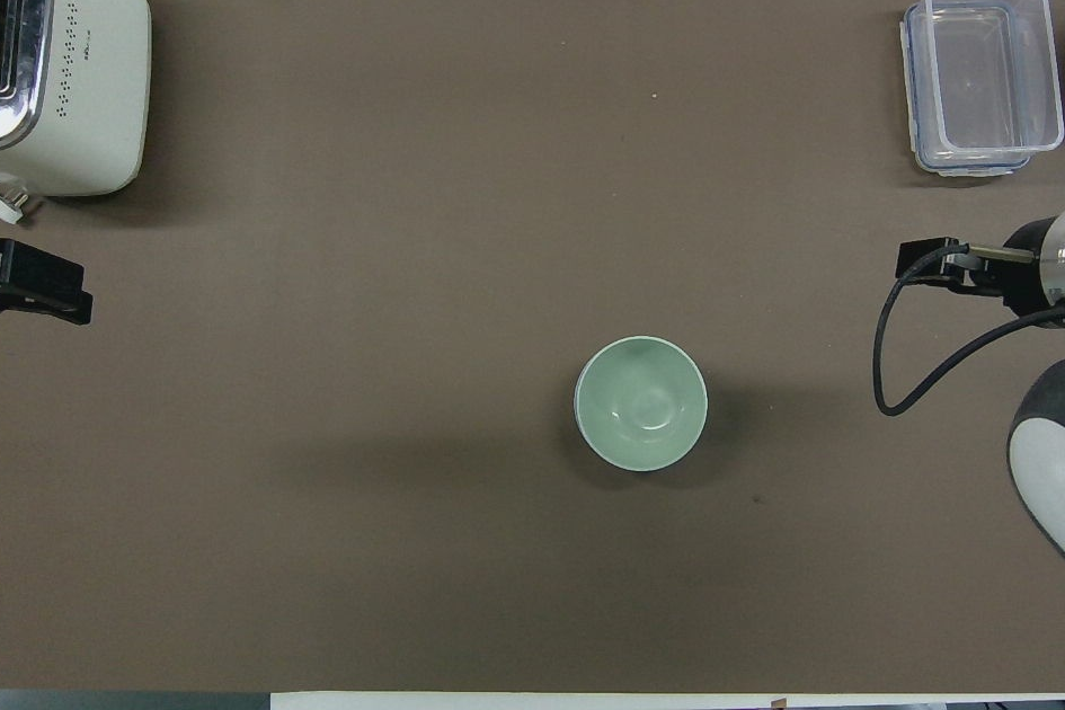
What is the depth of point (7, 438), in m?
0.844
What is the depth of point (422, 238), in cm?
87.4
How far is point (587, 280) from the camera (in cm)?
86.5
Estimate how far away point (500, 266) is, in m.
0.868
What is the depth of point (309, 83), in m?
0.885
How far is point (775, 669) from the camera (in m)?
0.814
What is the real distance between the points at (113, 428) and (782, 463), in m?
0.732
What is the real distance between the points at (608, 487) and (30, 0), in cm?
73.3
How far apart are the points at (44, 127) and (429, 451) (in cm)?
47.9
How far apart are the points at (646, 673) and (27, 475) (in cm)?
70.3
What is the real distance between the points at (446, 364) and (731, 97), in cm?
44.2
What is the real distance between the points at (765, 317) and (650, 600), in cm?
32.8
